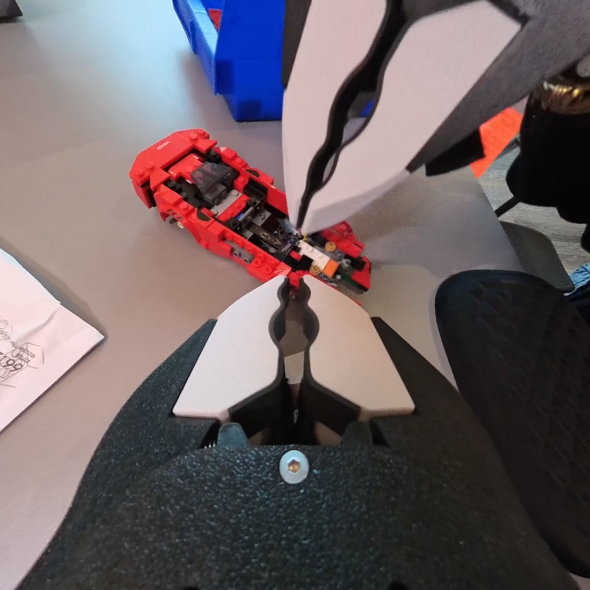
Q1. Estimate the distance from the camera to the blue parts bin at (249, 64). In centimetres, please. Leave out the unit.
A1. 19.5

Q2. Using depth, how far is the blue parts bin at (249, 64) from the partly built red lego car at (204, 191) (centimetres)? Leave out the unit.
A2. 12.6

Q3. What depth does the camera see the surface at (569, 165) at (centimetres)? Leave out the unit.
A3. 17.2

Q4. Where along the depth axis is the surface at (180, 85), counting from the camera (centimetres)? Leave out the unit.
A4. 24.4

Q5. Along the viewing direction, how far away is the surface at (437, 201) (centimetres)? Leave out the unit.
A5. 25.1

Q6. How far is the surface at (505, 259) from where the picture was taken (centimetres)? Leave out the unit.
A6. 23.5

